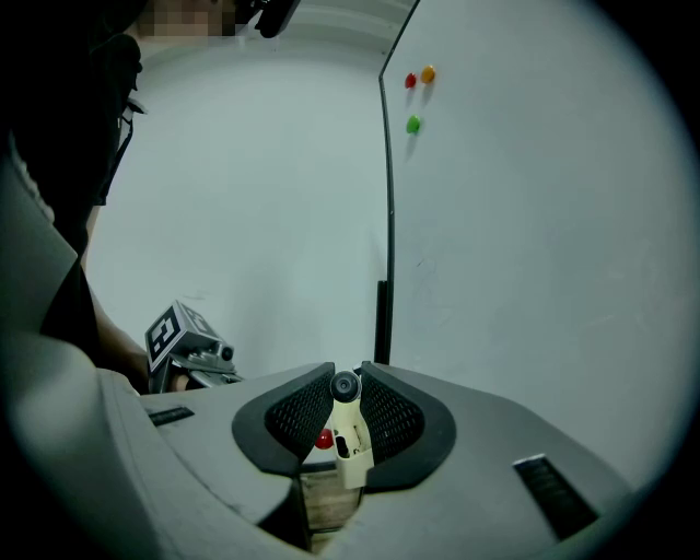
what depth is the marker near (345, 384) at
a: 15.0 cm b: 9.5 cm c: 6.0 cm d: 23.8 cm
b: 9.5 cm
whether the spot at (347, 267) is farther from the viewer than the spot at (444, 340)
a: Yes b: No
a: Yes
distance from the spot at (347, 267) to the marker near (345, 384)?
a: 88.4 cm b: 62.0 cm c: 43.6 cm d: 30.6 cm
b: 62.0 cm
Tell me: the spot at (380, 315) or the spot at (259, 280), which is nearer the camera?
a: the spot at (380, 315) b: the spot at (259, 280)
a: the spot at (380, 315)
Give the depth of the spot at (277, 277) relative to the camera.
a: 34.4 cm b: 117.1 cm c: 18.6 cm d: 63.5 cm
d: 63.5 cm
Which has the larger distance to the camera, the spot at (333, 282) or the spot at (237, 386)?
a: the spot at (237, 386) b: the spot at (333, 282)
b: the spot at (333, 282)
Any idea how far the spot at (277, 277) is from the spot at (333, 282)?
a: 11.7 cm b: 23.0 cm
b: 23.0 cm
